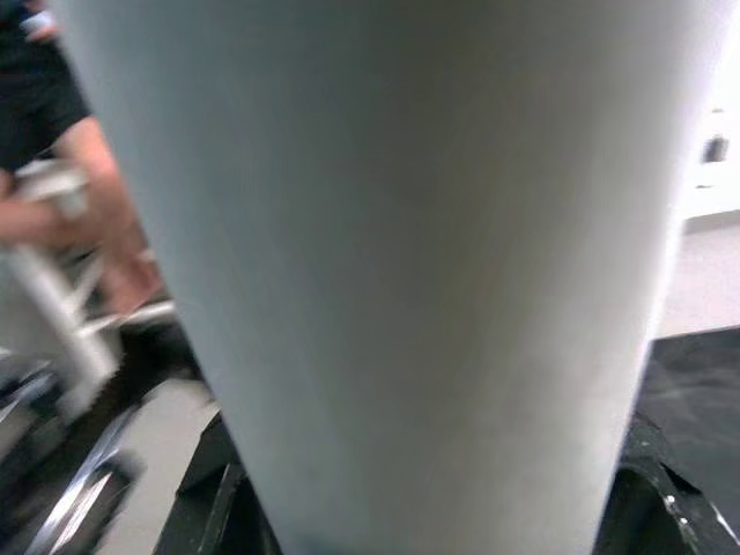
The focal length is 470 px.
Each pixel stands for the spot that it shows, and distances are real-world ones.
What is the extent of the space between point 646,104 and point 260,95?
33 millimetres

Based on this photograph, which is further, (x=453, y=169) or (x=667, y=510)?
(x=667, y=510)

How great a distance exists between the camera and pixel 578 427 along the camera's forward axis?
0.06 meters

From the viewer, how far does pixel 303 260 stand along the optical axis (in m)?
0.04

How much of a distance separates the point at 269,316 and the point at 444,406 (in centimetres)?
2.1

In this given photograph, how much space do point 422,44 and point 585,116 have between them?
0.050ft

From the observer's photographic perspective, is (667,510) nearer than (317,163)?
No

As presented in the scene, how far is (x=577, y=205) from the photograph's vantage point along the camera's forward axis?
42mm

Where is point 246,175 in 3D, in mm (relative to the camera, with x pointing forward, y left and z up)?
(41, 11, 9)

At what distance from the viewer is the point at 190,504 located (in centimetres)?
6.4

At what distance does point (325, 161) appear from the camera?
0.124 feet

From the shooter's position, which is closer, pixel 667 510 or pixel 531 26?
pixel 531 26

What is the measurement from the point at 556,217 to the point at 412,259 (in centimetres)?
1.4

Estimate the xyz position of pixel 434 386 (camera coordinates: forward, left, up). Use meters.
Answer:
(0.049, -0.007, -0.012)

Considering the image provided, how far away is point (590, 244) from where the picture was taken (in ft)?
0.15

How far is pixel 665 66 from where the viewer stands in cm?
4.0

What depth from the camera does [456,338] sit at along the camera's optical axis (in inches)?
1.83

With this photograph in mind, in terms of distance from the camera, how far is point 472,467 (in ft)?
0.19

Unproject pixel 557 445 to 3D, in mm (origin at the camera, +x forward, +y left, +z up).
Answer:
(57, -23, -22)
